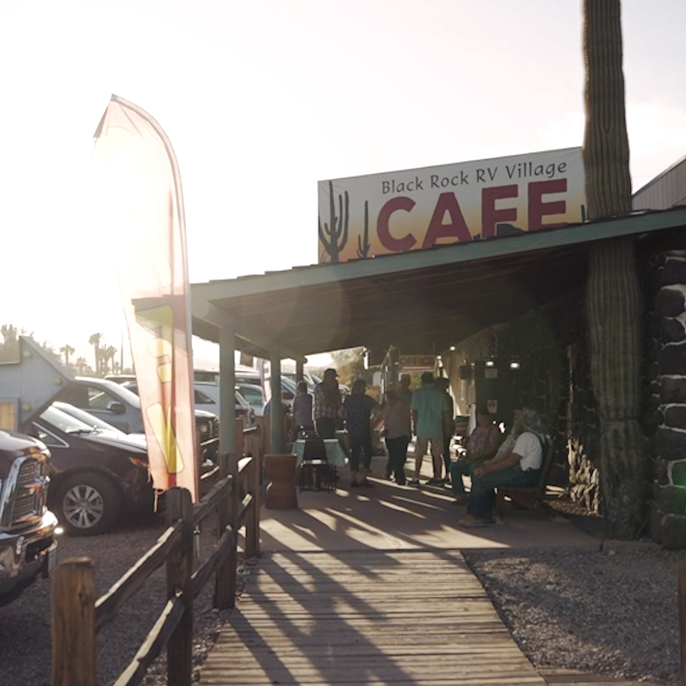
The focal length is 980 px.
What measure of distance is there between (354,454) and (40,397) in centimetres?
770

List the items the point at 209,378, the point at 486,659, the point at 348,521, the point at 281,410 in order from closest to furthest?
the point at 486,659
the point at 348,521
the point at 281,410
the point at 209,378

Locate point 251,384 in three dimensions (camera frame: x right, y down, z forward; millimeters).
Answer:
(-2529, 1146, 26875)

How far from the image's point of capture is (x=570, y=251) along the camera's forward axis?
9.72 m

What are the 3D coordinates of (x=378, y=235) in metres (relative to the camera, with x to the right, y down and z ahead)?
(0.84, -2.57, 23.30)

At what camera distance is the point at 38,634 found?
21.8 ft

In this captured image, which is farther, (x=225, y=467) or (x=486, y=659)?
(x=225, y=467)

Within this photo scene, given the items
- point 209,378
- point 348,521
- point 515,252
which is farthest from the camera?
point 209,378

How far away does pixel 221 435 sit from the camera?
35.5 ft

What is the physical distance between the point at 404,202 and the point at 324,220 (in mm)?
2120

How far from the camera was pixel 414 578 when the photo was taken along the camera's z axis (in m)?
7.77

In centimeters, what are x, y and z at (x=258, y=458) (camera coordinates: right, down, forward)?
(-86, 117, 994)

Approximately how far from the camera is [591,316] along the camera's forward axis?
31.6 feet

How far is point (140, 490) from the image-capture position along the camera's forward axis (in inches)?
434

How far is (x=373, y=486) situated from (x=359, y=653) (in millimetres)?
9398

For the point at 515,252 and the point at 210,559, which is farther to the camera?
the point at 515,252

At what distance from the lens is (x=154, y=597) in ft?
25.1

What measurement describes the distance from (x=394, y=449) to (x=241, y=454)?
3473 mm

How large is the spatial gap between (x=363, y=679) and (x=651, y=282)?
567 centimetres

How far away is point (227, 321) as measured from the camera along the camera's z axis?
1066 cm

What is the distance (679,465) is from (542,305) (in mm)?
5578

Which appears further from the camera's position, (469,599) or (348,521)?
(348,521)

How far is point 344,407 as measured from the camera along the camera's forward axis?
16.8 metres
